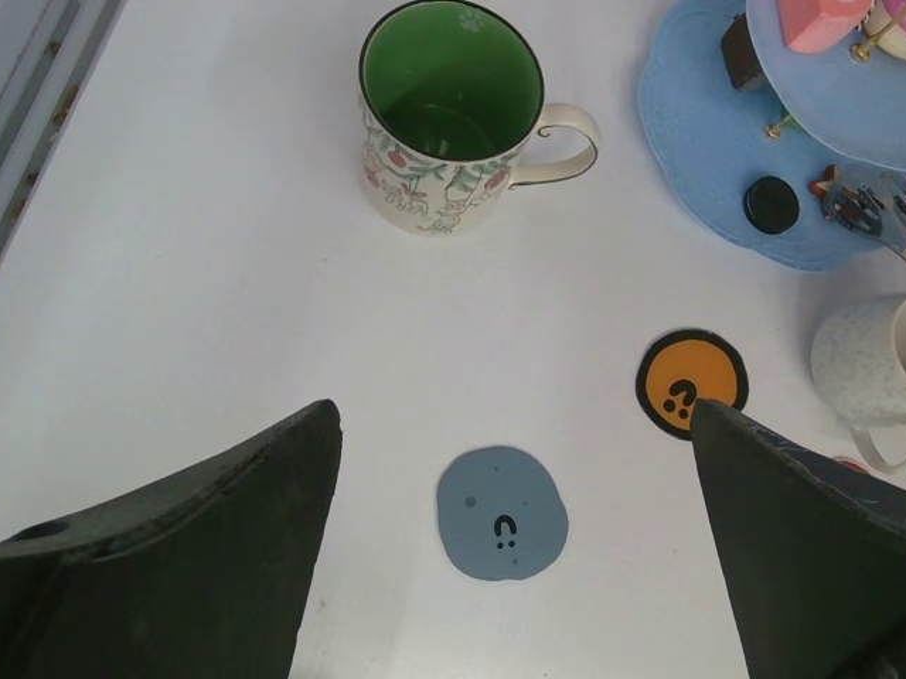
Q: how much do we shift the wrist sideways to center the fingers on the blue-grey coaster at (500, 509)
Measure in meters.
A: 0.012 m left
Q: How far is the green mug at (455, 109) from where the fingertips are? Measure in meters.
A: about 0.328 m
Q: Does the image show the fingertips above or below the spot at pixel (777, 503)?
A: above
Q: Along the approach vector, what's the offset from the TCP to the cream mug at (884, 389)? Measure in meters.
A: about 0.151 m
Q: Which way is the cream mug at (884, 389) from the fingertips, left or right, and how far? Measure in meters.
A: 0.244 m right
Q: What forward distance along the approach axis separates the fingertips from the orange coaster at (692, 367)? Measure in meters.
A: about 0.189 m
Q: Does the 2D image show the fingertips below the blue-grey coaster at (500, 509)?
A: no
